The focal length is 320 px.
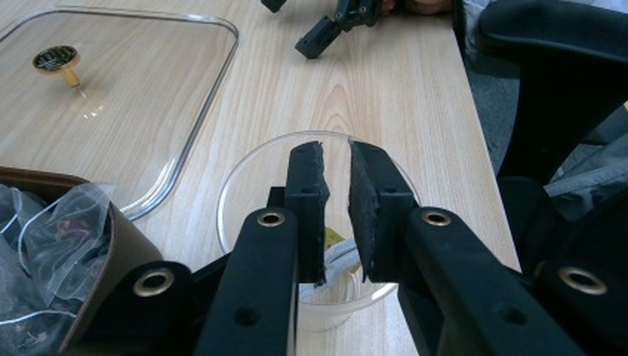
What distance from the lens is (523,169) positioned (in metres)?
0.408

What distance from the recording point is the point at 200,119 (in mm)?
268

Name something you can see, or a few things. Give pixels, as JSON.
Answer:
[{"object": "small packet", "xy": [336, 242]}]

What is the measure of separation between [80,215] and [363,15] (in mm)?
254

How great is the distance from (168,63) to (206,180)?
151mm

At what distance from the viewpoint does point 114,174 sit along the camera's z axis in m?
0.236

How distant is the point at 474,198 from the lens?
0.228m

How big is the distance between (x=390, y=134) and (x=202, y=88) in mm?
172

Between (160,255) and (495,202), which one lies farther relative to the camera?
(495,202)

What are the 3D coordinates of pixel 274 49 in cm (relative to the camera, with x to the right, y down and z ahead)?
(-4.0, -13.0, 32.5)

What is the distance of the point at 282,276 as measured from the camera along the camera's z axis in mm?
60

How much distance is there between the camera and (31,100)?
280 mm

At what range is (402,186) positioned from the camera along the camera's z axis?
0.287 ft

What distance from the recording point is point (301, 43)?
0.295 m

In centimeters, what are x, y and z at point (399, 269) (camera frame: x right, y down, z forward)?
(2.3, 2.5, 8.8)

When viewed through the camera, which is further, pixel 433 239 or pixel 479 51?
pixel 479 51

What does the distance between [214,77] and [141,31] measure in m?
0.117

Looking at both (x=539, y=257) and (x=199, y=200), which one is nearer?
(x=199, y=200)
